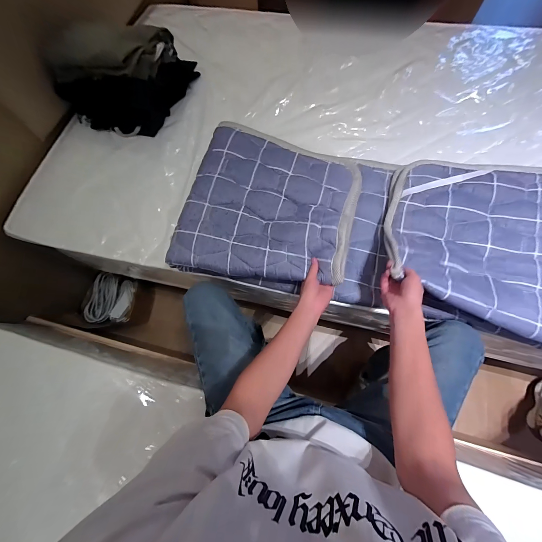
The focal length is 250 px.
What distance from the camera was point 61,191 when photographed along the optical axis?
76.9 cm

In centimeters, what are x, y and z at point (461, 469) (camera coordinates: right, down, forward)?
(41.4, 43.3, 55.3)

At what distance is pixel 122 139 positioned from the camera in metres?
0.84

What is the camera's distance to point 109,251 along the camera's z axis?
2.441ft

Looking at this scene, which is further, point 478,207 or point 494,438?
point 494,438

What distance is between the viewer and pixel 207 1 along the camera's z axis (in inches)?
51.47

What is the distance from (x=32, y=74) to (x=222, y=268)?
45.97 inches

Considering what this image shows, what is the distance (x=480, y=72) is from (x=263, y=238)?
0.96 m

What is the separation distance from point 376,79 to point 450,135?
0.30 m

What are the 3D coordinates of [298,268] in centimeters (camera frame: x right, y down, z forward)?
(6.2, -0.6, 57.8)

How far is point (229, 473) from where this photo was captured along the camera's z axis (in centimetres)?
25.3

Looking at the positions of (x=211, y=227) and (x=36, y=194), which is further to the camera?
(x=36, y=194)

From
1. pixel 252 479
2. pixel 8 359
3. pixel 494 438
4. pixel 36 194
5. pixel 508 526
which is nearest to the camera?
pixel 252 479

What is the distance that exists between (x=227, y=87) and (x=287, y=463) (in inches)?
42.64

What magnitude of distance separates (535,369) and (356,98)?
3.794ft

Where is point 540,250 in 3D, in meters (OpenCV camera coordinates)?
(0.588, -0.044, 0.553)

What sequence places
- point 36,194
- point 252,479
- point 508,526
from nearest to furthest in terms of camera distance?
point 252,479 < point 508,526 < point 36,194

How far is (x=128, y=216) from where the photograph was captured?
774mm

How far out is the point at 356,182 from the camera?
0.66 m

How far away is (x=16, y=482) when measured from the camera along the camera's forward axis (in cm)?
54.1

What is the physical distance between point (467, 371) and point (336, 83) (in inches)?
36.26

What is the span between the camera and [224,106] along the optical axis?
862mm

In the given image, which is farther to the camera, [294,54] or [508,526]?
[294,54]
